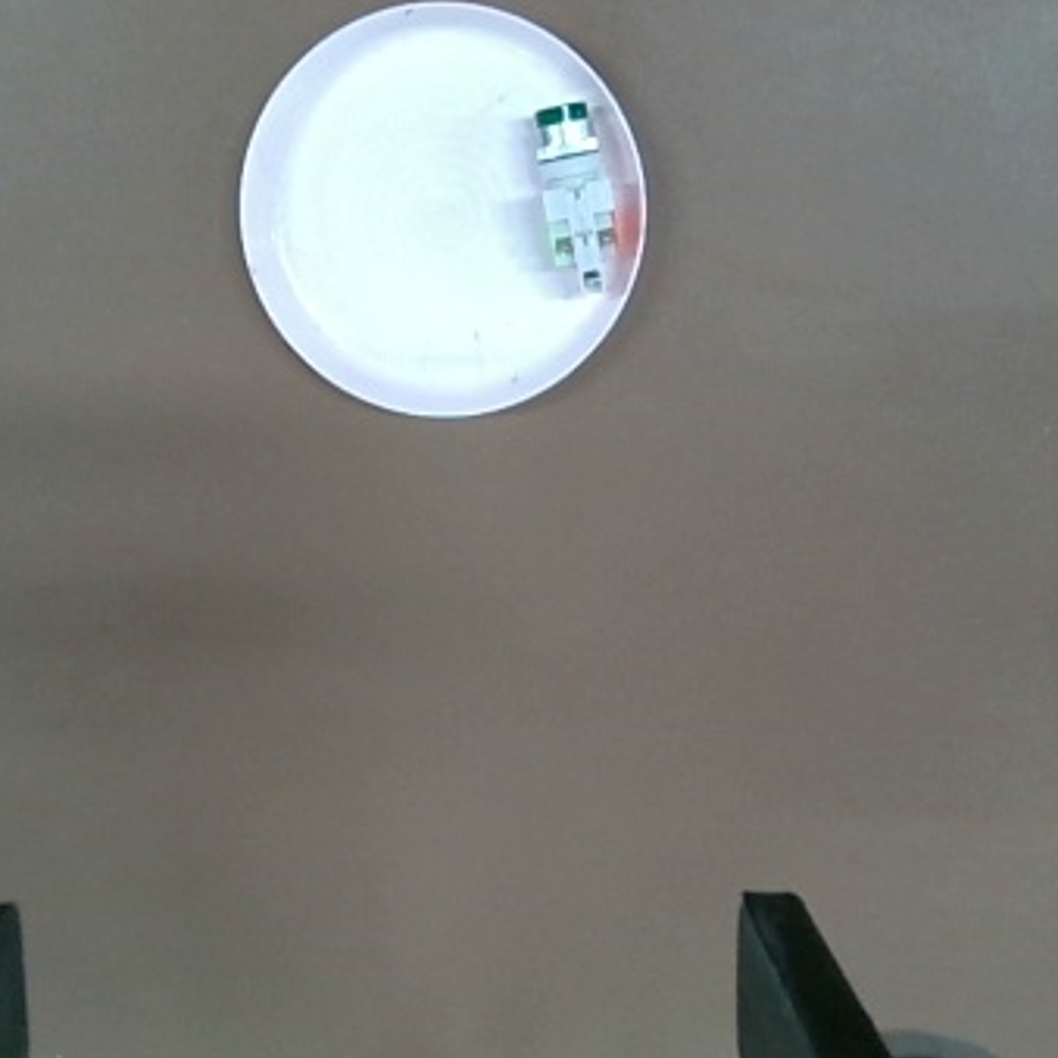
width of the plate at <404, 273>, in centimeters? 18.6 cm
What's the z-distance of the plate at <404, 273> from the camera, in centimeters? 57.3 cm
